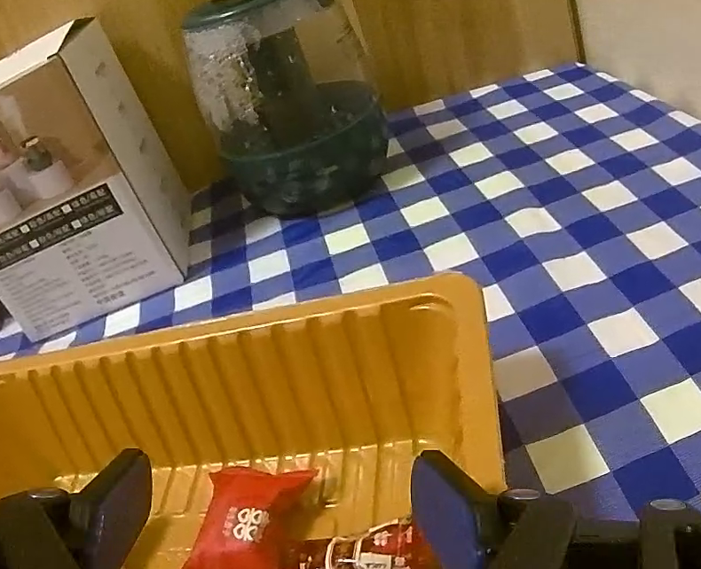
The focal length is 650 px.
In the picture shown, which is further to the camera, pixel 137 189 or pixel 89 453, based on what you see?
pixel 137 189

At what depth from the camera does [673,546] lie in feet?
0.24

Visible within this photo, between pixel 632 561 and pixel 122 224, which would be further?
pixel 122 224

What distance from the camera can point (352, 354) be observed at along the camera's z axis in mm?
272

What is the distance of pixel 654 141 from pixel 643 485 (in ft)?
0.93

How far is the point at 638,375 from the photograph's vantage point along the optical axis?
0.28 metres

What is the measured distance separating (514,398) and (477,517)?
0.662 ft

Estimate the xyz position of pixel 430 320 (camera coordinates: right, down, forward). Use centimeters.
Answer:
(3.1, 1.4, 25.8)

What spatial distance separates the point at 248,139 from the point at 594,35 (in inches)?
13.50

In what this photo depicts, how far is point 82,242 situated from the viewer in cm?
42.3

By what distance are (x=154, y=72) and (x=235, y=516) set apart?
0.39 meters

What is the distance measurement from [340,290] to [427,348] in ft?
0.46

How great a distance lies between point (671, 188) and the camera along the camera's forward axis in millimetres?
380

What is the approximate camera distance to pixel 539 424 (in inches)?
10.73

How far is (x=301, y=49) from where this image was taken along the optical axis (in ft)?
1.34

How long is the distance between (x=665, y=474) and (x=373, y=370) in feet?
0.42

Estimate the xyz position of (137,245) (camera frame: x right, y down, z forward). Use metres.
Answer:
(-0.143, -0.027, 0.432)

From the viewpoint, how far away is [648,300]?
1.020 ft

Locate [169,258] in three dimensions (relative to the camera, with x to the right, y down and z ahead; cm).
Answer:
(-12.3, -1.8, 44.3)

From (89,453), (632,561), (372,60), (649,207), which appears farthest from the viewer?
(372,60)

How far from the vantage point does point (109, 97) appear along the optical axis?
424 mm

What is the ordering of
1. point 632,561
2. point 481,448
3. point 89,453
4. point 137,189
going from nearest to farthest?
point 632,561 < point 481,448 < point 89,453 < point 137,189
